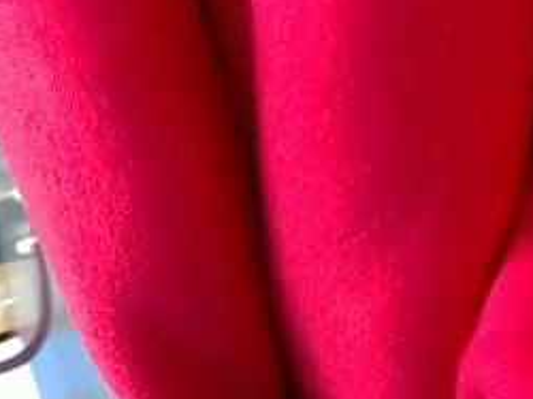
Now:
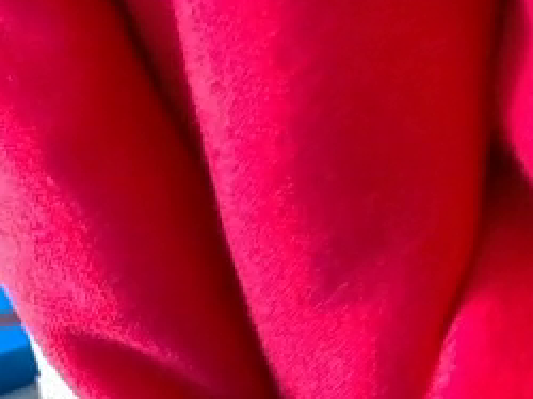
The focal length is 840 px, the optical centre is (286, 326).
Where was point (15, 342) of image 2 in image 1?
out of view
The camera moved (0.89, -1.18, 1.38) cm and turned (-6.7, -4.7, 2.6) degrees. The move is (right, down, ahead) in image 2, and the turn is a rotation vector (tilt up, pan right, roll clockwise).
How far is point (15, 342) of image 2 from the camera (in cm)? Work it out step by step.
Match in image 1: out of view, so can't triangulate
Estimated depth ≈ 286.3 cm
